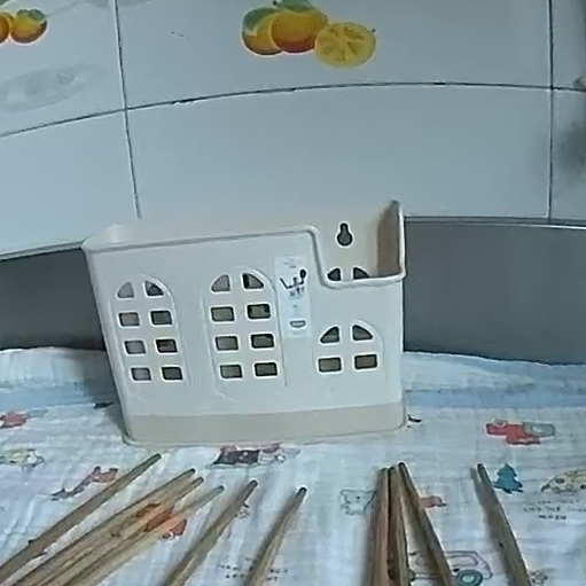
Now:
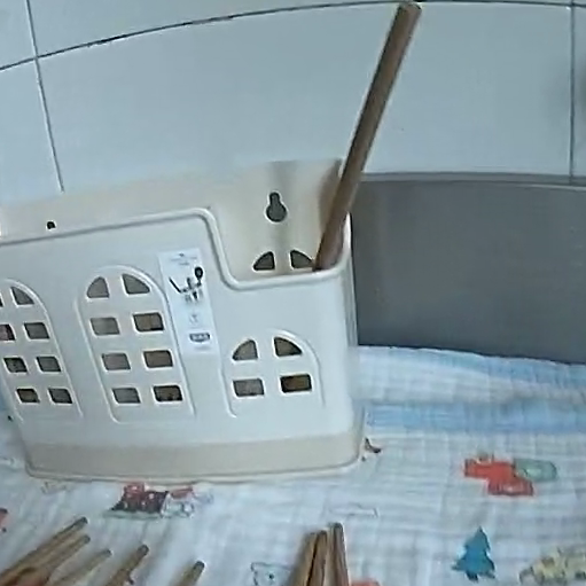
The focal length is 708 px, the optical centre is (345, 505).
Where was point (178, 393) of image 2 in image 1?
[274, 369]
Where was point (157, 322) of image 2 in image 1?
[266, 311]
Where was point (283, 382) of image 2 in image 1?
[357, 360]
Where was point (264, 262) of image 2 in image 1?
[334, 274]
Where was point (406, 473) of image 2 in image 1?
[444, 433]
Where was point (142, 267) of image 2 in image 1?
[260, 268]
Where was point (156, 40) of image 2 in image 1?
[230, 104]
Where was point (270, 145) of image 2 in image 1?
[319, 192]
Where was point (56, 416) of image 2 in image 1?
[166, 391]
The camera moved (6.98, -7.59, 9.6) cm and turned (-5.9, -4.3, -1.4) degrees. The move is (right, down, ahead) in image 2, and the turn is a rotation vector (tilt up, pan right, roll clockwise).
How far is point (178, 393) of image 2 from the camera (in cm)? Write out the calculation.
In image 1: (274, 369)
Lens distortion: small
Without the rotation = (274, 369) rotated by (5.9, 4.3, 1.4) degrees = (331, 291)
Parallax in x = 331 - 178 = 153 px
Pixels from centre = 331 - 345 = -14 px
Depth = (focal length * move right - pixels from centre * move ahead) / parallax = (708 * 6.98 - (-14) * 9.6) / 153 = (4941.84 - (-134.4)) / 153 = 5076.24 / 153 = 33.2 cm
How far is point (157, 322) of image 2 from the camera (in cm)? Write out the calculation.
In image 1: (266, 311)
Lens distortion: too large to triangulate
Depth ≈ 30.0 cm
